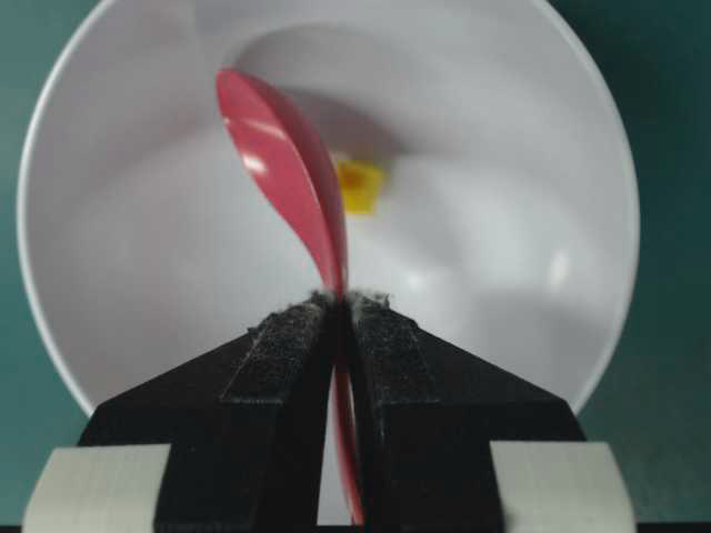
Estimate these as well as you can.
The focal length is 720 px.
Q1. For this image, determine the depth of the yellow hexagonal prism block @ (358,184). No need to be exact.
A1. 0.22 m.

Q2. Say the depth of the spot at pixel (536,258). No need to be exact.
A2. 0.20 m.

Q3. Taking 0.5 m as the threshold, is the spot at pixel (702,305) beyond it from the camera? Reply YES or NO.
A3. NO.

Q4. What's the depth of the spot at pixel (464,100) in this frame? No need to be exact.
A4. 0.21 m.

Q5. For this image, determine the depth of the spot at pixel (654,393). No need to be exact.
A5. 0.24 m.

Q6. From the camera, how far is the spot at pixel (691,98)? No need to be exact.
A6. 0.22 m.

